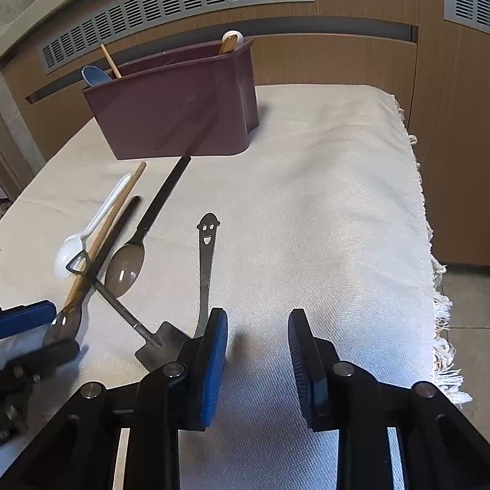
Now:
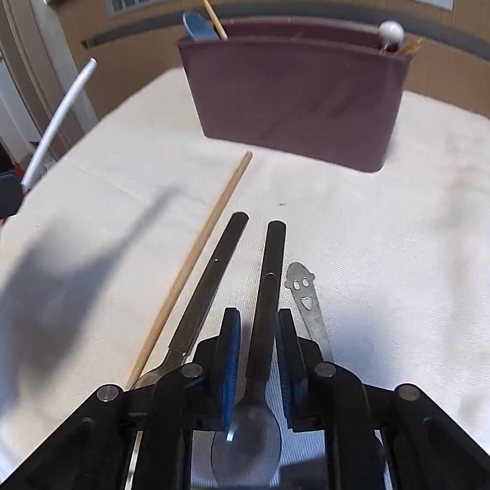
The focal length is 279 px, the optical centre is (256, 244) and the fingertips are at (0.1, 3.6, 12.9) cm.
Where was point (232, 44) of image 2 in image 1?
[119, 82]
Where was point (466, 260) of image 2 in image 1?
[312, 195]
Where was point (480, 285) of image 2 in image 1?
[325, 211]
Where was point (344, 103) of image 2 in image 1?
[202, 105]
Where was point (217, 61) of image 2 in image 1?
[112, 99]
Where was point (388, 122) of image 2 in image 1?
[235, 111]
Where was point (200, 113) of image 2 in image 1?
[109, 142]
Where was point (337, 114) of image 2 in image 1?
[201, 116]
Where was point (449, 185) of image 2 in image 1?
[311, 145]
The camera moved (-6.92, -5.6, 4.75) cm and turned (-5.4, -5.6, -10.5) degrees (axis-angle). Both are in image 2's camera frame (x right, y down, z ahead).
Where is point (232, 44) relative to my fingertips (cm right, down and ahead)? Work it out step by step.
Match in image 1: (119, 82)
Lens distortion: too large to triangulate
Depth ≈ 16.4 cm
Right of the camera ≈ -1.7 cm
Down from the camera ≈ -14.5 cm
Offset = (right, down, depth) − fingertips = (-1.7, -14.5, 16.4) − (0.1, 3.6, 12.9) = (-1.8, -18.1, 3.5) cm
Between the fingers? no
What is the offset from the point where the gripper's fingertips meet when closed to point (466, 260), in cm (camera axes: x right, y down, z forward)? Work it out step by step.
Match in image 1: (312, 195)
Lens distortion: too large to triangulate
Depth ≈ 14.8 cm
Right of the camera ≈ 14.1 cm
Down from the camera ≈ 1.1 cm
Offset = (right, down, depth) − fingertips = (14.1, 1.1, 14.8) − (0.1, 3.6, 12.9) = (14.0, -2.5, 1.9) cm
Between the fingers? no
